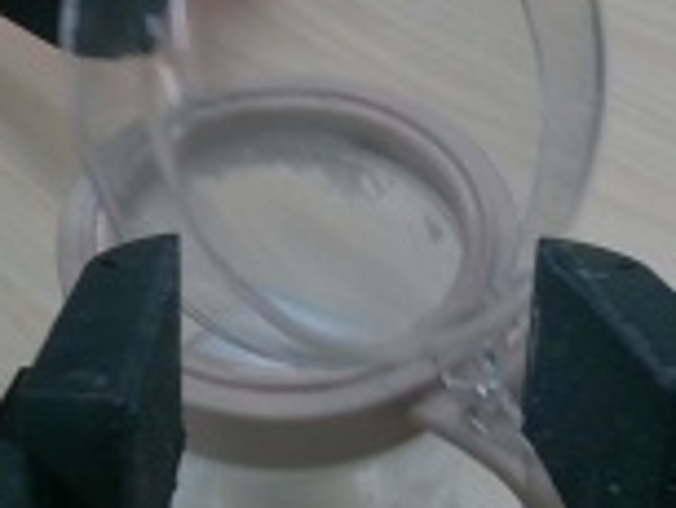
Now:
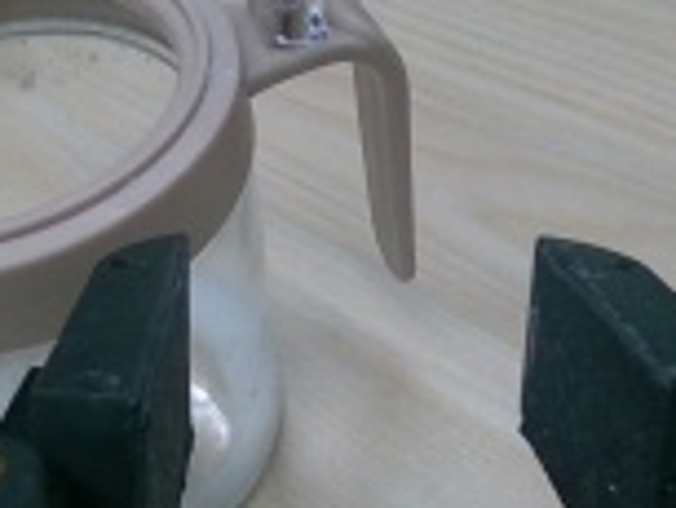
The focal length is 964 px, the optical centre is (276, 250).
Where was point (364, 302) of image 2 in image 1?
hidden
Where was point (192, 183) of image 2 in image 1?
hidden
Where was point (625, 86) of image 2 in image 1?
out of view
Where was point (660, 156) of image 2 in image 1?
out of view
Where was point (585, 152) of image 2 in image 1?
out of view
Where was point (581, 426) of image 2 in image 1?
on the gripper
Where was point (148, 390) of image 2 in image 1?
on the gripper
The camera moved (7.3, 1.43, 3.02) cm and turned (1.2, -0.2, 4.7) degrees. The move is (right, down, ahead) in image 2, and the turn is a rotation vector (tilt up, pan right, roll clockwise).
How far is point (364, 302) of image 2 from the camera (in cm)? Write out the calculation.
Match in image 1: hidden, so can't triangulate
Depth ≈ 22.8 cm
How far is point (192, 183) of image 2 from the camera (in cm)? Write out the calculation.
Match in image 1: hidden, so can't triangulate
Depth ≈ 13.0 cm
